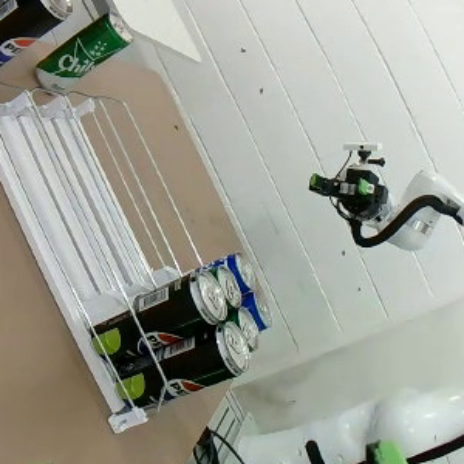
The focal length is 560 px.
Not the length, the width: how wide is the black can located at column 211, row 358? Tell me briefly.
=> Somewhere near 5.0 centimetres.
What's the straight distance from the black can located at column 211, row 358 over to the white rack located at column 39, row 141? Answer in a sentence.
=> I'd say 32.4 centimetres.
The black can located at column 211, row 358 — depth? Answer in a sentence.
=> The black can located at column 211, row 358 sits about 52.9 centimetres away.
